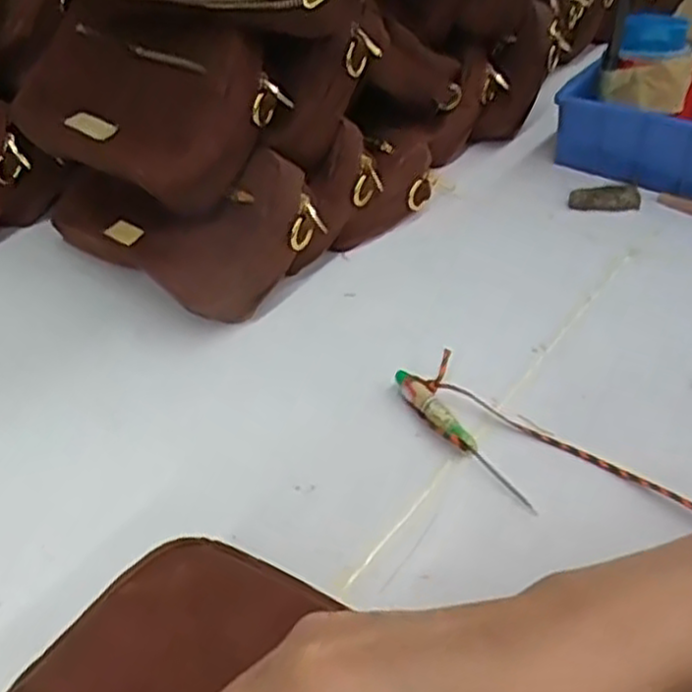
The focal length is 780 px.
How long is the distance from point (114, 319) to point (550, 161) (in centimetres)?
40.4

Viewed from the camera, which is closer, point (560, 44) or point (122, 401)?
point (122, 401)

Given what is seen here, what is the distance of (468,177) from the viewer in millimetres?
666

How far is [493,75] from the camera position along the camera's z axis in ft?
2.159

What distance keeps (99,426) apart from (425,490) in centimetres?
19.3

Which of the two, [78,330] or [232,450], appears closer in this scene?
[232,450]

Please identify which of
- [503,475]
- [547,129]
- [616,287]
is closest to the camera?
[503,475]

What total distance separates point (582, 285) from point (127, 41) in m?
0.364

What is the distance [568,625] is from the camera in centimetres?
21.7

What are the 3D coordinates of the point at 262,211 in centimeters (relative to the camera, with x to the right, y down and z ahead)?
(-5.2, -8.4, 48.7)

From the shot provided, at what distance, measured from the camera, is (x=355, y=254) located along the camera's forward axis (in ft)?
1.886

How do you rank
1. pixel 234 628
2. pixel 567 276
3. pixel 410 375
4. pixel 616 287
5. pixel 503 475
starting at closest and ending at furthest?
pixel 234 628
pixel 503 475
pixel 410 375
pixel 616 287
pixel 567 276

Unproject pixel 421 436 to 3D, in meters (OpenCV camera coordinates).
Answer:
(0.042, 0.051, 0.434)

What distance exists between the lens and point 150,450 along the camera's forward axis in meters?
0.431

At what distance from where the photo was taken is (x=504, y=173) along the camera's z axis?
2.251 ft

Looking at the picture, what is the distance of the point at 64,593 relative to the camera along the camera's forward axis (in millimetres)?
373

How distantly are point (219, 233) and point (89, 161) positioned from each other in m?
0.118

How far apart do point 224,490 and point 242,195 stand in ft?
0.653

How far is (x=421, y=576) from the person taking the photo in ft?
1.208

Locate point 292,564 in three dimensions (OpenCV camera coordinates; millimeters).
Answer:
(-26, 107, 380)

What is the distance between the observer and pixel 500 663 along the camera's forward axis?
20.2 centimetres

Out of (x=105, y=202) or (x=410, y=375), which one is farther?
(x=105, y=202)

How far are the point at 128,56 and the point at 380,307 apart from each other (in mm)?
245
